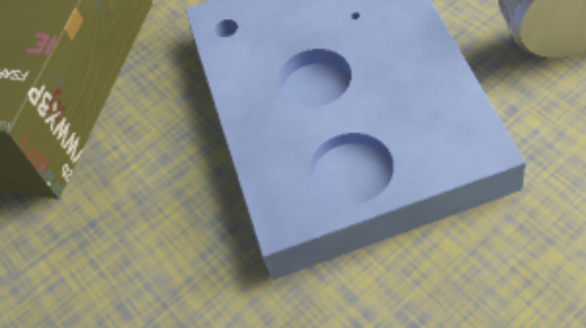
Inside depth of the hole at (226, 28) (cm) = 1.3
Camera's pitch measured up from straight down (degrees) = 34
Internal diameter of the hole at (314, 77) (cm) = 4.7
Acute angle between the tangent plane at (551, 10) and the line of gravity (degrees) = 0
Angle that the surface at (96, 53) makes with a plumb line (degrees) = 0
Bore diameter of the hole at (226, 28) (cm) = 1.6
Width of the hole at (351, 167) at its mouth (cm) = 4.9
